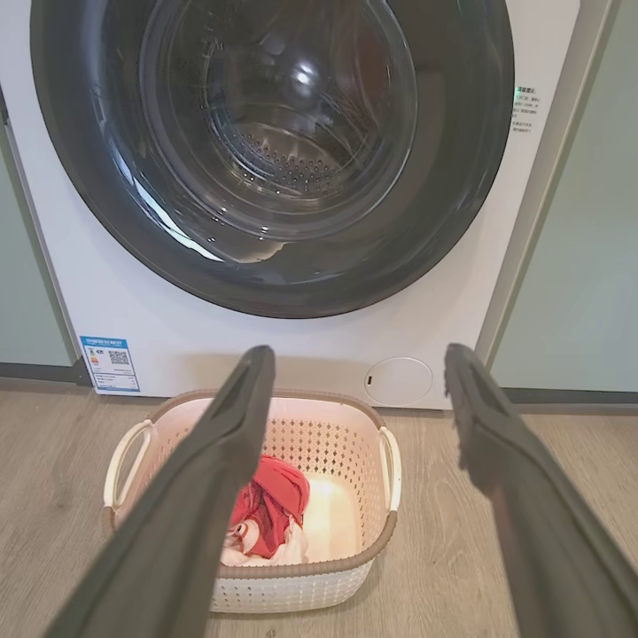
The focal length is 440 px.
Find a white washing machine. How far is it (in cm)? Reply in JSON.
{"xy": [274, 144], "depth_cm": 51.5}
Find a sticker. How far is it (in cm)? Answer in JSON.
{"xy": [105, 351], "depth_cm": 65.5}
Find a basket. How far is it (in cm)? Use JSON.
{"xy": [329, 435], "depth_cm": 61.1}
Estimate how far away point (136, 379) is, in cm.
69.0
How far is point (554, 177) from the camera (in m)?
0.536
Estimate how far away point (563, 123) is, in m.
0.501
